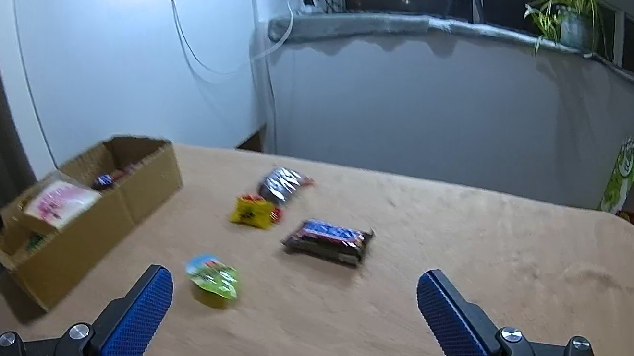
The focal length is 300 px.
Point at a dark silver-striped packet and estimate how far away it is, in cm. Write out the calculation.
Pixel: (284, 184)
Edge pixels: (271, 170), (292, 196)
Size in pixels = sqrt((292 - 271)^2 + (196 - 170)^2) = 33 px
Real size ≈ 3.8 cm
Distance from the camera = focal length * real size / size in pixels = 300 * 3.8 / 33 = 34.5 cm
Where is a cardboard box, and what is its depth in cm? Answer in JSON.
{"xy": [98, 213], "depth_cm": 25.4}
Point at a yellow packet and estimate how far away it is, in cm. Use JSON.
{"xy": [253, 213], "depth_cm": 30.2}
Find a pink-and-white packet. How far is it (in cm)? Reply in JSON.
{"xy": [60, 201], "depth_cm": 27.6}
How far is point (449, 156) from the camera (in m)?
0.700
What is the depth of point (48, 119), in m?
0.308
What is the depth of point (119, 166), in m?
0.428
